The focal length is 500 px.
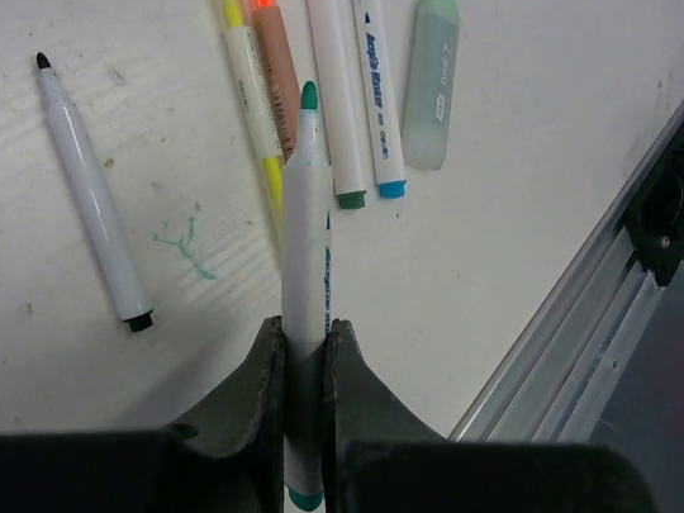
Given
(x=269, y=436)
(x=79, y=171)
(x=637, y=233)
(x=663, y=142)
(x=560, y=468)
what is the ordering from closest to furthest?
1. (x=560, y=468)
2. (x=269, y=436)
3. (x=79, y=171)
4. (x=637, y=233)
5. (x=663, y=142)

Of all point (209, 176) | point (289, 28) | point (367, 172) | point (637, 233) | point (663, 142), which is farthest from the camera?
point (663, 142)

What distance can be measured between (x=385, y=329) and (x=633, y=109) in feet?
0.97

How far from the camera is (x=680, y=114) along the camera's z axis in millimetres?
423

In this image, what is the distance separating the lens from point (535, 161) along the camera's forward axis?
11.60 inches

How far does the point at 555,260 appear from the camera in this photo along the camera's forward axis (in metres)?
0.30

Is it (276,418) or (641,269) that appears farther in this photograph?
(641,269)

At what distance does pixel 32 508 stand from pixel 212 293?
148 millimetres

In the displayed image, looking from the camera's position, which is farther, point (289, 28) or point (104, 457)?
point (289, 28)

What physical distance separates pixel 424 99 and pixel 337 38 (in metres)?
0.05

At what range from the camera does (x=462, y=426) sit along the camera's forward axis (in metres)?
0.25

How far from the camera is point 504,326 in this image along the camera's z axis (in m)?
0.27

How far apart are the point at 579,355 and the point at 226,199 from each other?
0.25 metres

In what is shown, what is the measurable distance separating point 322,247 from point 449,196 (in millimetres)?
147

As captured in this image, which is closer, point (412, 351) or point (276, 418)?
point (276, 418)

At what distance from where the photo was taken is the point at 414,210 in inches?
9.27

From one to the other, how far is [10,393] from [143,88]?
102 mm

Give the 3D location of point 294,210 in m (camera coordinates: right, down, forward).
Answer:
(-0.011, -0.011, 0.114)

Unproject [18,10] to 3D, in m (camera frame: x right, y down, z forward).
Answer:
(-0.096, -0.073, 0.144)

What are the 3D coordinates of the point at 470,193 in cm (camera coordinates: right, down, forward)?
(6.8, -3.4, 25.9)

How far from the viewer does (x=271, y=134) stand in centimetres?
18.3

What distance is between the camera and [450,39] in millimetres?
236

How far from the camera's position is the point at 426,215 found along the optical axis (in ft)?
0.79
